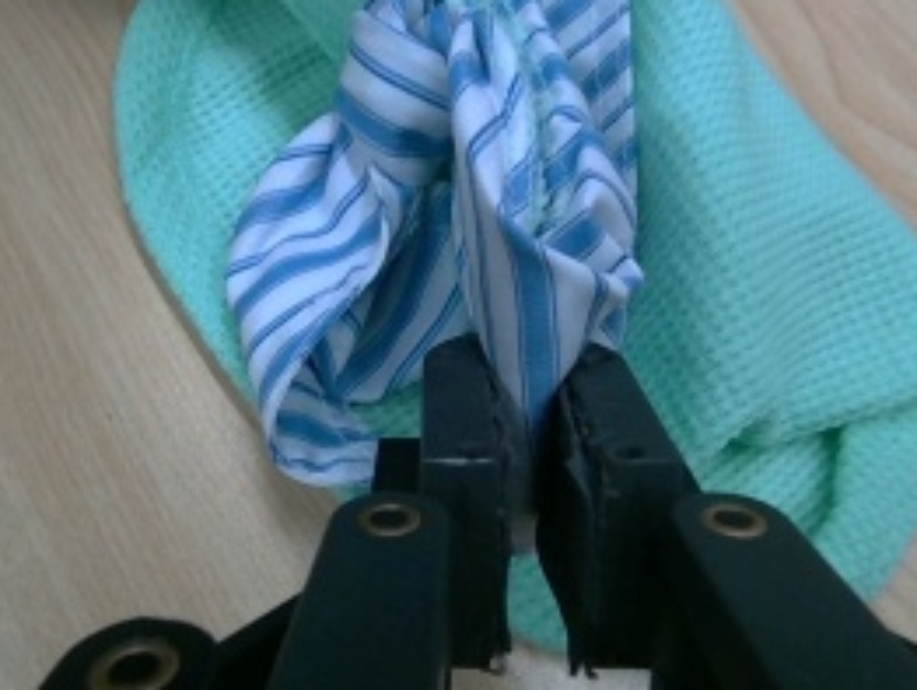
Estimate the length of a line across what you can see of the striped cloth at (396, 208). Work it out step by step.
True size ~ 5.3 cm
Edge pixels: (246, 208), (635, 208)
Size in the image = 635 - 246 = 389 px
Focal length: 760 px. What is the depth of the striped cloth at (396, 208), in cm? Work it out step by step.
Distance = focal length * true size / size in the image = 760 * 5.3 / 389 = 10.4 cm
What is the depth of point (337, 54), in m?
0.147
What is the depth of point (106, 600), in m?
0.113
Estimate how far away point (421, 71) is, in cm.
9.7
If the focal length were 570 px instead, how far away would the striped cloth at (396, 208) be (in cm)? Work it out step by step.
Distance = focal length * true size / size in the image = 570 * 5.3 / 389 = 7.8 cm
